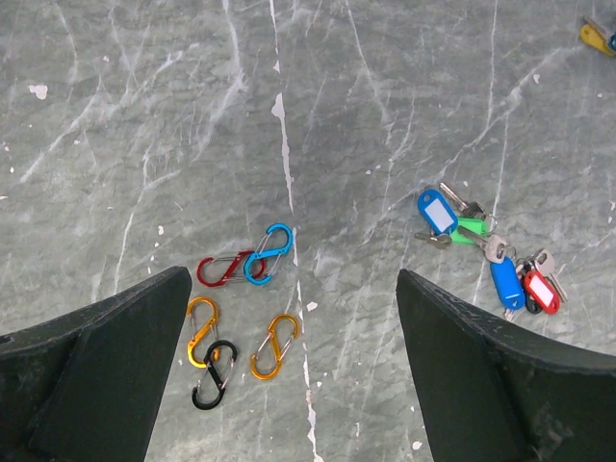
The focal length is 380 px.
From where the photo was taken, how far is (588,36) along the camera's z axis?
38.9 centimetres

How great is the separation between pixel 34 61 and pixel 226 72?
14.0cm

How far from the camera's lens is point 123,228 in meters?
0.276

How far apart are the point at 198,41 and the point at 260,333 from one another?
0.239 m

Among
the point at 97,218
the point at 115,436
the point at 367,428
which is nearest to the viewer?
the point at 115,436

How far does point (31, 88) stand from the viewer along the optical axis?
27.4 cm

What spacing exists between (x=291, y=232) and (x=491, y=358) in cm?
22.7

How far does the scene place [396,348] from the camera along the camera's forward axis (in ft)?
1.009

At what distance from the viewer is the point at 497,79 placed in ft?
1.181

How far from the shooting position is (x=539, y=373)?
0.064 meters

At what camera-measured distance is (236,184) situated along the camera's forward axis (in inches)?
11.69

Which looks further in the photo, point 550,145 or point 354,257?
point 550,145

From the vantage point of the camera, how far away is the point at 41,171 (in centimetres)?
26.9

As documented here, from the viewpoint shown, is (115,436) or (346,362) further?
(346,362)

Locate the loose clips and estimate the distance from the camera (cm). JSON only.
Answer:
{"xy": [248, 269], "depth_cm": 28.1}

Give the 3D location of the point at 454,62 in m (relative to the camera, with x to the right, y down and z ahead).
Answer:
(0.139, -0.162, 0.352)

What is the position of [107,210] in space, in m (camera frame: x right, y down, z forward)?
(-0.147, -0.017, 0.275)

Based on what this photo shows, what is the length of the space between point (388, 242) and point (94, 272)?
22.7 cm
